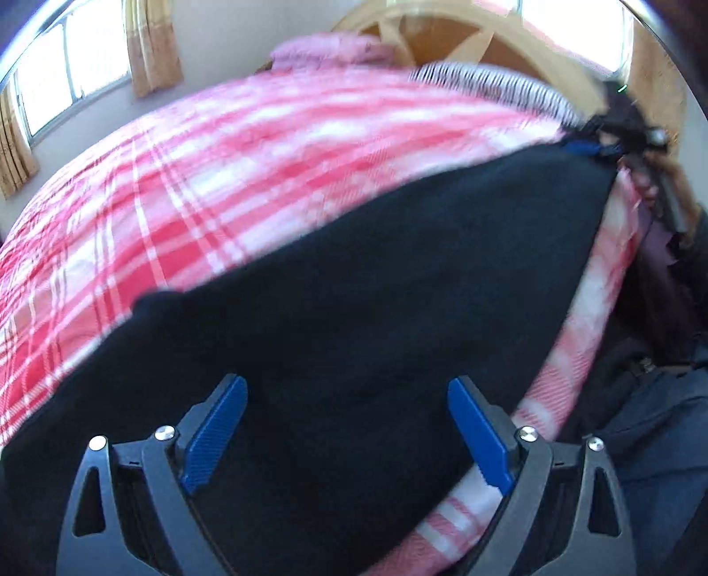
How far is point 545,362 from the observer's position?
0.129m

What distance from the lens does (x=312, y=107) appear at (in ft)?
1.277

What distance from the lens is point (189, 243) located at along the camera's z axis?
171 mm

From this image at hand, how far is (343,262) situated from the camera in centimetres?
15.2

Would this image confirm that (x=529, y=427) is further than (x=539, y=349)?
No

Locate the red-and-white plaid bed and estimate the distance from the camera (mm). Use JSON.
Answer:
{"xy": [198, 177], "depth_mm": 236}

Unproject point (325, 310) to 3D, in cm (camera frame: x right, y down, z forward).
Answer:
(-1.0, 0.5, 13.5)

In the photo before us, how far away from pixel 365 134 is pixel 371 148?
53 mm

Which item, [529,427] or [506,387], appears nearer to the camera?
[529,427]

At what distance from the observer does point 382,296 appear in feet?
0.466

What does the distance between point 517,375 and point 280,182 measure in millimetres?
228

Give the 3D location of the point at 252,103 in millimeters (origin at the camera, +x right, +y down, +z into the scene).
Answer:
(-206, -440, 457)

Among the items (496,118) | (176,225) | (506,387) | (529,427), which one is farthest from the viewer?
(496,118)

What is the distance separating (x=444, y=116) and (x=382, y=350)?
43.7 centimetres

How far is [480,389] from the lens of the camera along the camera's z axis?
0.378ft

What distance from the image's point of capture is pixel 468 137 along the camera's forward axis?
282 millimetres

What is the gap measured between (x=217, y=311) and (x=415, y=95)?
2.192ft

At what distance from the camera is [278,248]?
5.99 inches
